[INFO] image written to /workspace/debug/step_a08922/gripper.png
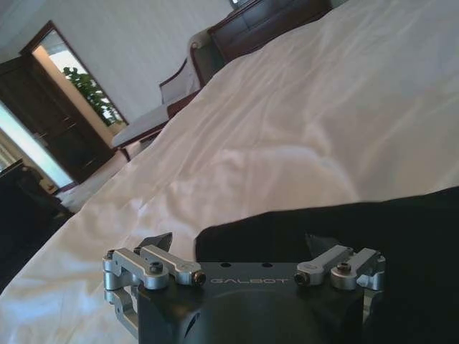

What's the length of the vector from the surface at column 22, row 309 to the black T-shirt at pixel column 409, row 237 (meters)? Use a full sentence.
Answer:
Going straight from the surface at column 22, row 309 to the black T-shirt at pixel column 409, row 237 covers 0.52 m.
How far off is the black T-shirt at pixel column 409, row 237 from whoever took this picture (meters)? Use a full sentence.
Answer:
The camera's distance to the black T-shirt at pixel column 409, row 237 comes out to 0.21 m.
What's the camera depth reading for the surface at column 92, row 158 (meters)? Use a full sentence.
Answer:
The camera is separated from the surface at column 92, row 158 by 4.62 m.
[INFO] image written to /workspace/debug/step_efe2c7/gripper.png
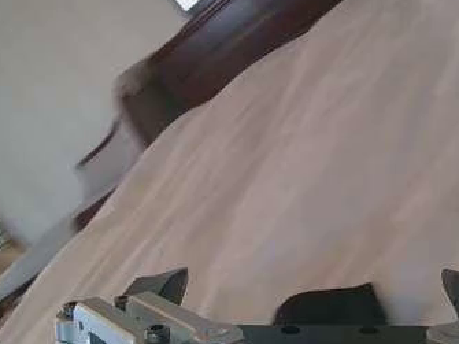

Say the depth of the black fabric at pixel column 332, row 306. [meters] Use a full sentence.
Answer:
By my estimate, the black fabric at pixel column 332, row 306 is 0.30 m from the camera.
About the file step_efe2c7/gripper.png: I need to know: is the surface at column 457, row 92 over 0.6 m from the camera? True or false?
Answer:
False.
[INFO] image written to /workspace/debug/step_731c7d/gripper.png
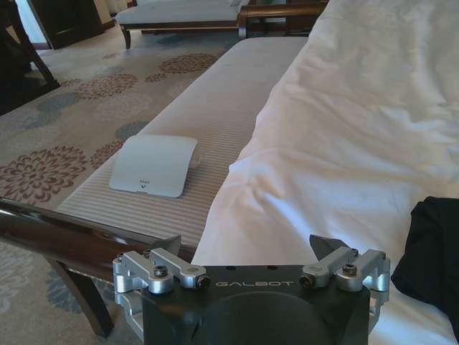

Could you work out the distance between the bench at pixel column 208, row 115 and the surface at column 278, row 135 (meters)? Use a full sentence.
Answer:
distance from the bench at pixel column 208, row 115 to the surface at column 278, row 135 is roughly 0.55 m
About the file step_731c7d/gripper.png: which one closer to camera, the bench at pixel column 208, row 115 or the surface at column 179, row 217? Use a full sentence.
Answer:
Between the bench at pixel column 208, row 115 and the surface at column 179, row 217, the one that comes first in depth is the surface at column 179, row 217.
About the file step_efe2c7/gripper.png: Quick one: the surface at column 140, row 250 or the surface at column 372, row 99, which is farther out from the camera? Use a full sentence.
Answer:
Depth comparison of the surface at column 372, row 99 and the surface at column 140, row 250: the farther is the surface at column 140, row 250.
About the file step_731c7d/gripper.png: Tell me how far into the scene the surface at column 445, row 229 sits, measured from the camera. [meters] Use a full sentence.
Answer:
The range from the camera to the surface at column 445, row 229 is 0.27 m.
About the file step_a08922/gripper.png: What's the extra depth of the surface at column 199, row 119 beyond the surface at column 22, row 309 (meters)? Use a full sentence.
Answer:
How much farther the surface at column 199, row 119 is than the surface at column 22, row 309 from the camera: 0.42 m.
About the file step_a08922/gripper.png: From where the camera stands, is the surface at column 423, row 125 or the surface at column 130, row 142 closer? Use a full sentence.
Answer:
Measured from the camera, the closer of the surface at column 423, row 125 and the surface at column 130, row 142 is the surface at column 423, row 125.
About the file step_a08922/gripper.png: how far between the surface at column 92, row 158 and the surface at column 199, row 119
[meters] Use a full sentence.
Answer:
The Euclidean distance from the surface at column 92, row 158 to the surface at column 199, row 119 measures 4.33 m.
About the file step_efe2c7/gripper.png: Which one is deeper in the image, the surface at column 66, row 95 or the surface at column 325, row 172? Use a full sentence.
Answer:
Between the surface at column 66, row 95 and the surface at column 325, row 172, the one that lies farther from the camera is the surface at column 66, row 95.
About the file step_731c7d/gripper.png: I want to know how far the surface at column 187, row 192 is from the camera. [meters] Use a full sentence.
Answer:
The distance from the camera to the surface at column 187, row 192 is 0.62 m.
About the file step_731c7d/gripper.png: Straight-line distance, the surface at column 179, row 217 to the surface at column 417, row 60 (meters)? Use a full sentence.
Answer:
A string stretched from the surface at column 179, row 217 to the surface at column 417, row 60 would measure 0.61 m.
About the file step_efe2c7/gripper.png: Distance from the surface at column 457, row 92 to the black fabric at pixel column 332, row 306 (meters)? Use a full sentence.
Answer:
Measured point to point, the black fabric at pixel column 332, row 306 and the surface at column 457, row 92 are 0.24 m apart.
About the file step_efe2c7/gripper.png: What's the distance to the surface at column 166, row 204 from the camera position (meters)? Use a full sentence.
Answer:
Looking through the camera, the surface at column 166, row 204 is about 0.83 m away.
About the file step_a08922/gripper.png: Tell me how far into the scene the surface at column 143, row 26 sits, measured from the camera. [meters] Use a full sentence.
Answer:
The camera is separated from the surface at column 143, row 26 by 3.45 m.
